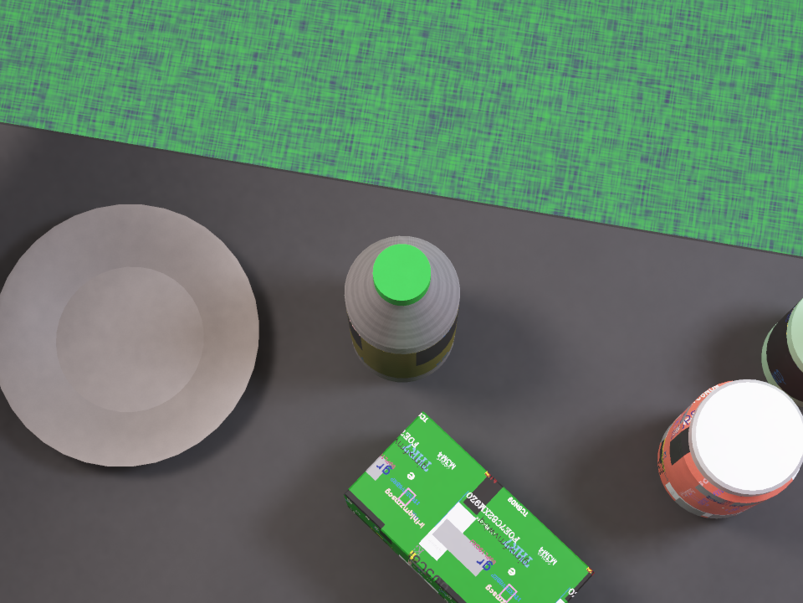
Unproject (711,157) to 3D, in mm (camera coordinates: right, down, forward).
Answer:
(332, -153, 1849)

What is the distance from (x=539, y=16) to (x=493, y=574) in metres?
1.058

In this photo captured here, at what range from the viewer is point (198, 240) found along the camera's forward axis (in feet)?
3.395

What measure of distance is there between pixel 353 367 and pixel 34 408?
7.45 inches

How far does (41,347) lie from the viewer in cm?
103.1

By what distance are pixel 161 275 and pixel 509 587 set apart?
0.941 feet

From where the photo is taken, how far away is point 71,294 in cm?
104.2

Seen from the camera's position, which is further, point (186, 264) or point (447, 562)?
point (186, 264)

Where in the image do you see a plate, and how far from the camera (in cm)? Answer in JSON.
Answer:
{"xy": [126, 335], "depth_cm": 103.7}

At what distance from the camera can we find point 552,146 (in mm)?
1853

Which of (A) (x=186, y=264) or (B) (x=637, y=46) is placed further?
(B) (x=637, y=46)

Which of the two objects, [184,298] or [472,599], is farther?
[184,298]

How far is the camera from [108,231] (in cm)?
103.9

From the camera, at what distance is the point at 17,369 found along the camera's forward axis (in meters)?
1.020

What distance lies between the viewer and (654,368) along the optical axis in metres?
1.035

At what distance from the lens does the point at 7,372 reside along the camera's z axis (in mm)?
1017

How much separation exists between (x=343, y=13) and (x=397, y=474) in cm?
102.5

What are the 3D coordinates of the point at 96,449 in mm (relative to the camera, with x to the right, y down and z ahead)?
(-178, 86, 1009)

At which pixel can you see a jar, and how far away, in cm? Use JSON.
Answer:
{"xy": [732, 449], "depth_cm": 90.7}
